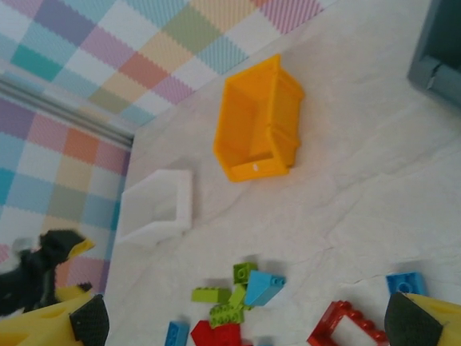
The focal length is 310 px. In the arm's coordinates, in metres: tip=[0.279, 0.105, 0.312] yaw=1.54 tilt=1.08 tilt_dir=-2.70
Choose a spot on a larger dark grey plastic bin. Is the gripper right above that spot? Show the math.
Larger dark grey plastic bin: pixel (456, 59)
Going straight down, the gripper lands at: (449, 330)
Gap right in the image ≈ 0.084 m
Gap up in the image ≈ 0.278 m
Image right, in the arm's axes = (cos(yaw), sin(yaw)) = (cos(1.54), sin(1.54)) = (0.031, 1.000)
Image up, in the arm's axes = (-sin(yaw), cos(yaw)) = (-1.000, 0.031)
Move = gap right × image right + gap up × image up = 0.084 × (0.031, 1.000) + 0.278 × (-1.000, 0.031) = (-0.275, 0.093) m
New position = tip + move = (0.279, 0.105) + (-0.275, 0.093) = (0.004, 0.198) m
Distance to move = √((-0.275)² + 0.093²) = 0.290 m
Lined up (within 0.02 m)? 0.290 ≥ 0.02, so no
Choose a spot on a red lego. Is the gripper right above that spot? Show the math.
Red lego: pixel (202, 335)
Going straight down, the gripper lands at: (449, 330)
Gap right in the image ≈ -0.336 m
Gap up in the image ≈ 0.004 m
Image right, in the arm's axes = (cos(yaw), sin(yaw)) = (cos(1.54), sin(1.54)) = (0.031, 1.000)
Image up, in the arm's axes = (-sin(yaw), cos(yaw)) = (-1.000, 0.031)
Move = gap right × image right + gap up × image up = -0.336 × (0.031, 1.000) + 0.004 × (-1.000, 0.031) = (-0.014, -0.336) m
New position = tip + move = (0.279, 0.105) + (-0.014, -0.336) = (0.265, -0.231) m
Distance to move = √((-0.014)² + (-0.336)²) = 0.336 m
Lined up (within 0.02 m)? 0.336 ≥ 0.02, so no
